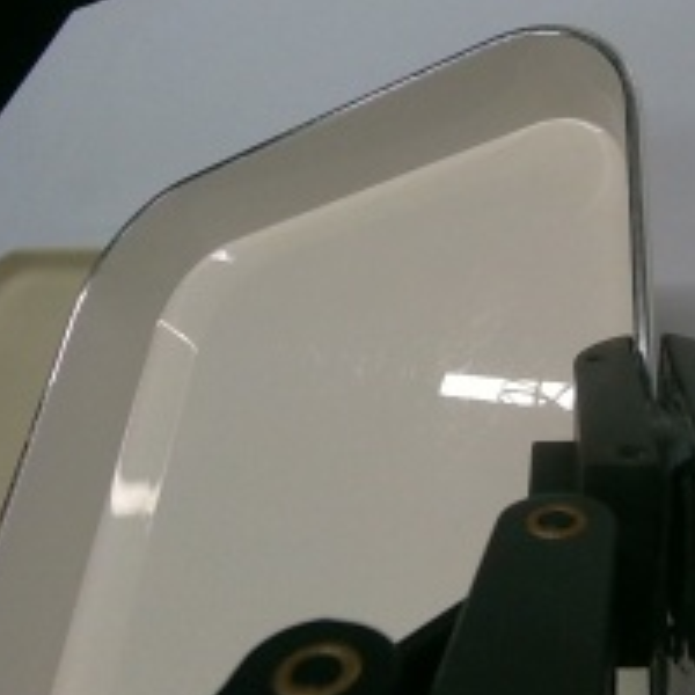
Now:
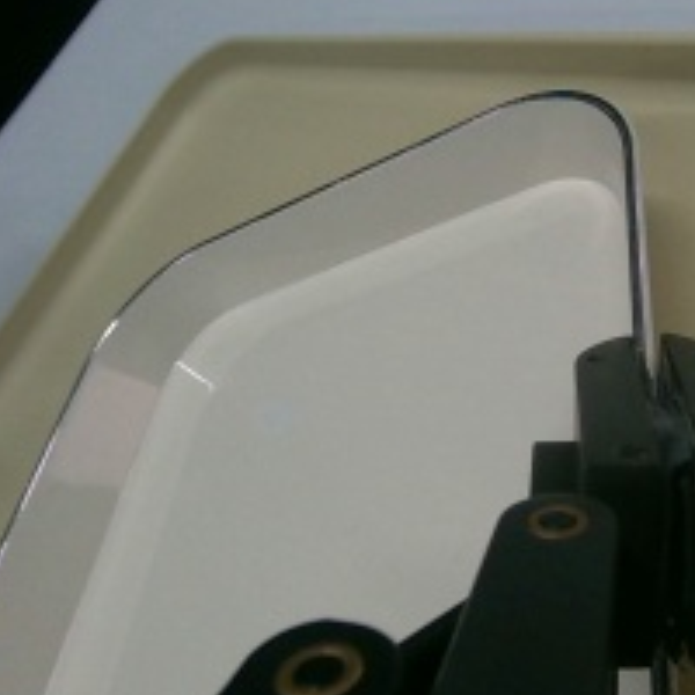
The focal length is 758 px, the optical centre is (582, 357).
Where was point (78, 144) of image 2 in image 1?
out of view
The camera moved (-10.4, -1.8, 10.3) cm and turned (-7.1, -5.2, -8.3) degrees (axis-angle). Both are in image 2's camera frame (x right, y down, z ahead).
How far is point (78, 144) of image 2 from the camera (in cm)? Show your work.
Match in image 1: out of view, so can't triangulate
Depth by eye ≈ 36.1 cm
